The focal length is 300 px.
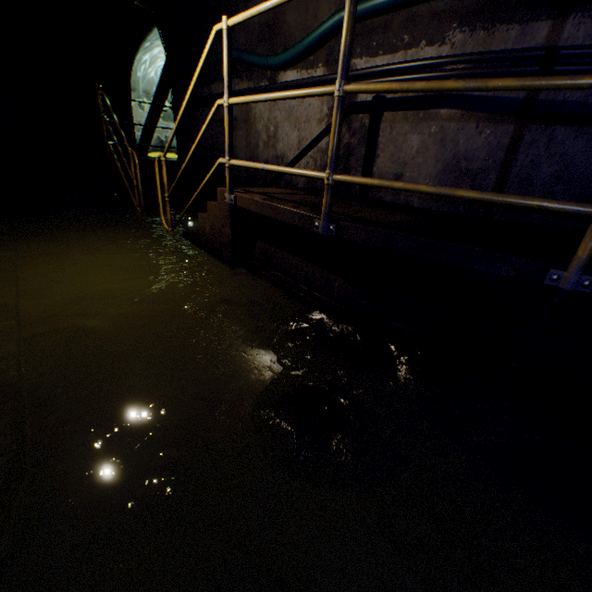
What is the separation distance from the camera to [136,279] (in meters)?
3.20

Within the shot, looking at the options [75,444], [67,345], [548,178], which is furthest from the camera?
[548,178]

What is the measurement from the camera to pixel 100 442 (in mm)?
1463

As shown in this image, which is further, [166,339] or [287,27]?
[287,27]

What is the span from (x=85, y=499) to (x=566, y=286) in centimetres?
231

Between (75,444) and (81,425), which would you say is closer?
(75,444)

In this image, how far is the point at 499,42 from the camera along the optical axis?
7.22ft

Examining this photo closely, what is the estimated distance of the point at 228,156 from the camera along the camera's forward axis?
2629mm

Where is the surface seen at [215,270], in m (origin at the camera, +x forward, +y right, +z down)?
(3.30, -0.90, -0.28)

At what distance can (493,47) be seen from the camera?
2.23 metres

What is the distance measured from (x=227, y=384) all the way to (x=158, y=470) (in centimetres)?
61

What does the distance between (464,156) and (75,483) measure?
11.1ft

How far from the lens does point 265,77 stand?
160 inches

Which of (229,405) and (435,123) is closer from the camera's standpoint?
(229,405)

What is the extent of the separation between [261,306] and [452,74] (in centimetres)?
246

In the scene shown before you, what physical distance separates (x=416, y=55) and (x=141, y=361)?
3.34 metres

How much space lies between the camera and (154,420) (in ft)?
5.26

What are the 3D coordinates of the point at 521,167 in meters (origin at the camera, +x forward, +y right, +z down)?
(2.39, 1.82, -1.03)

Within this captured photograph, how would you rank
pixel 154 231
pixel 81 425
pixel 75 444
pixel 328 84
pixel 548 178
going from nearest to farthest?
pixel 75 444 → pixel 81 425 → pixel 548 178 → pixel 328 84 → pixel 154 231

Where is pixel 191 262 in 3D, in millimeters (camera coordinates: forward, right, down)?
(3766, -1324, -430)

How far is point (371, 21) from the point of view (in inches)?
110

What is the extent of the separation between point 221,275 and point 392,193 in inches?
78.3

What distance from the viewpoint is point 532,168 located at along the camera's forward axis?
2.35 meters
